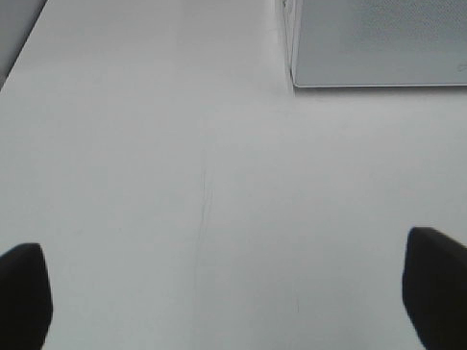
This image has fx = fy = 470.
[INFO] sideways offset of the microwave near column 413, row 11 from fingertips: 18.4 centimeters right.
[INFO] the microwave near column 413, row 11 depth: 46.3 centimeters.
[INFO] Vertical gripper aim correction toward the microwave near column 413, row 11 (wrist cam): Up.
